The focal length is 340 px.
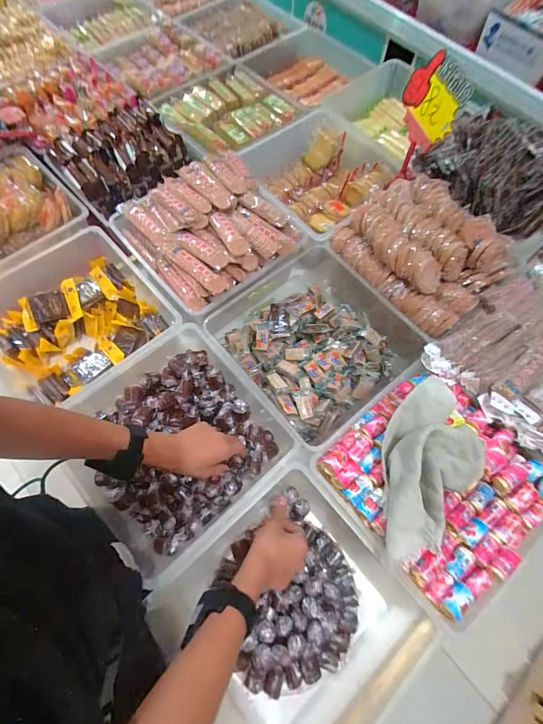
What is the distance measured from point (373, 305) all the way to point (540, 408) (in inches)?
12.45

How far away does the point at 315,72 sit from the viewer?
37.78 inches

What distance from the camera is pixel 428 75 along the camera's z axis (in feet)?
1.95

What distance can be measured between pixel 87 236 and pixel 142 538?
1.830 feet

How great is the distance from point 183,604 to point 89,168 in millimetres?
821

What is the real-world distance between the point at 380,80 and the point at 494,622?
5.295 ft

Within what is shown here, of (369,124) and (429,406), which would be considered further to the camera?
(369,124)

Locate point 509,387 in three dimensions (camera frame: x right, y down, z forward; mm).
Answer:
(361, 38, 522)

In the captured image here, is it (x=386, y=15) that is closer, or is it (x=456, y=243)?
(x=456, y=243)

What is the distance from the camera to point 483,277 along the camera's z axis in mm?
611

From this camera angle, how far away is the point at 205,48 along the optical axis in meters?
0.90

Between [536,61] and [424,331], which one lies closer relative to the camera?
[424,331]

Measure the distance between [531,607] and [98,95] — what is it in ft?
6.13

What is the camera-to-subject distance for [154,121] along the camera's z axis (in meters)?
0.77

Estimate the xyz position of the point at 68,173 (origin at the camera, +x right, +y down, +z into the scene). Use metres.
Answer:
(-0.421, -0.392, 0.714)

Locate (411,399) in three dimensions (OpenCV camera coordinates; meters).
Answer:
(0.203, 0.054, 0.499)

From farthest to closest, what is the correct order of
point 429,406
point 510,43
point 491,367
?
point 510,43 > point 491,367 > point 429,406

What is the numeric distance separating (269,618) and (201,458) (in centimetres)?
27.3

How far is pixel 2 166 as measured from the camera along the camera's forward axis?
0.73 m

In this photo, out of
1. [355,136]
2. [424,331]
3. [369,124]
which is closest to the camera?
[424,331]

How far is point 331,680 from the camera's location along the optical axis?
519 millimetres

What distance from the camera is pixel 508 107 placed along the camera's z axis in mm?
735

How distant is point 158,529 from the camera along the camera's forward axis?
0.56 meters
